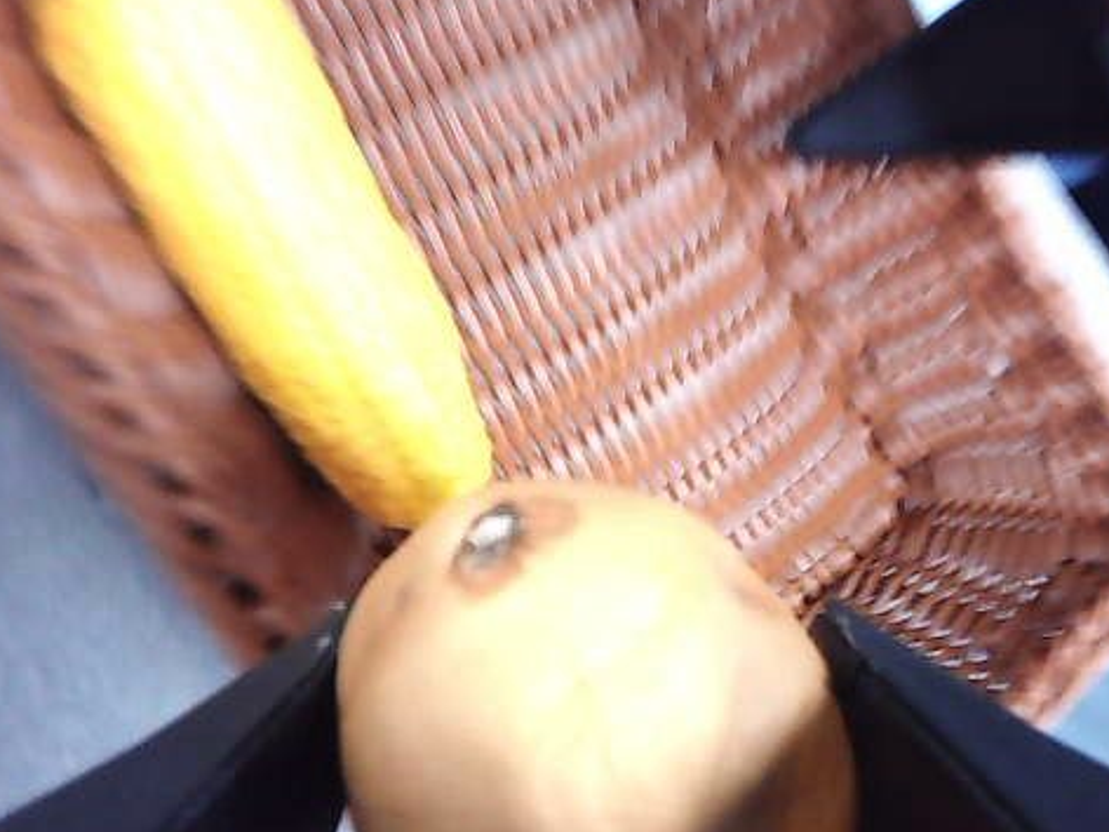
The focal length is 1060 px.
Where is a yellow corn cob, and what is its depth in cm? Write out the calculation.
Pixel: (175, 45)
Endpoints: (164, 258), (353, 143)
Size in the image = sqrt((353 - 164)^2 + (258 - 143)^2) = 221 px
Actual size ≈ 5.2 cm
Distance = focal length * actual size / size in the image = 1060 * 5.2 / 221 = 24.9 cm
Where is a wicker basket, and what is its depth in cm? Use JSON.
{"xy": [966, 511], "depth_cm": 31.2}
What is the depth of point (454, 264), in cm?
27.8
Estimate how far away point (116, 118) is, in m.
0.236
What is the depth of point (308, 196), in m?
0.248
